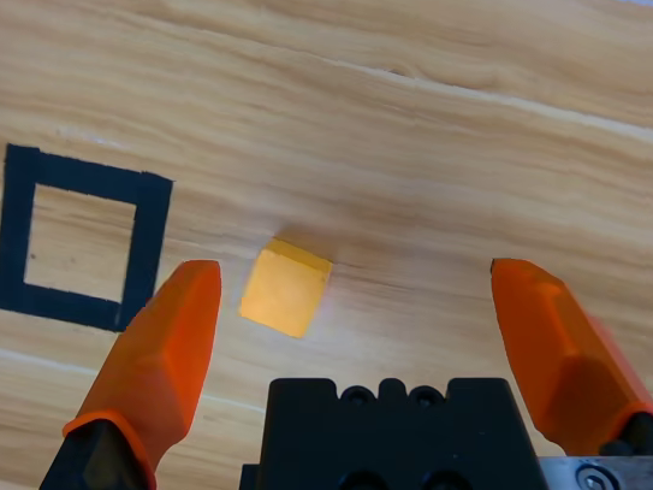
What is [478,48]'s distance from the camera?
0.868 feet

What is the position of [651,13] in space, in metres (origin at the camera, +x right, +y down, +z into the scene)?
(0.182, -0.129, 0.258)

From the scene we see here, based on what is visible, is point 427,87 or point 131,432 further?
point 427,87

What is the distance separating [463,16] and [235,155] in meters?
0.152

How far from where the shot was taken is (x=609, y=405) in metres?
0.092

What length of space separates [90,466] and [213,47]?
0.806 feet

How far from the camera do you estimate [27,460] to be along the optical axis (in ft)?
1.030

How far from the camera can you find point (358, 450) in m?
0.069

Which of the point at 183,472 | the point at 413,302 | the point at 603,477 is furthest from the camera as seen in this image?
the point at 183,472

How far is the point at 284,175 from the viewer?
280 mm

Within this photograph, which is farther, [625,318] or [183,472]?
[183,472]

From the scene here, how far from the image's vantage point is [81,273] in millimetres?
294

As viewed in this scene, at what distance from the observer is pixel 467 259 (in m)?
0.283

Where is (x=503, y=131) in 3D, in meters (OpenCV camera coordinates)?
(0.103, -0.066, 0.271)

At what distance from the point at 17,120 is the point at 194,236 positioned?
4.89 inches

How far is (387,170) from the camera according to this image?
27.7 centimetres

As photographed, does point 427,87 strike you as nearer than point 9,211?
Yes

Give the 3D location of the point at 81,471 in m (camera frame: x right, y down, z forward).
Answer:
(-0.039, 0.036, 0.076)

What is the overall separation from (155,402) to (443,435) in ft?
0.197

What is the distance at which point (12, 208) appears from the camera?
0.290 meters

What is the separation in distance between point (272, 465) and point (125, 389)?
0.132 ft

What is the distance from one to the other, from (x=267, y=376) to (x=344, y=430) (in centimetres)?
23.5

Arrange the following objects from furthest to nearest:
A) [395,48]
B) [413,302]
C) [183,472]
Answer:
[183,472]
[413,302]
[395,48]
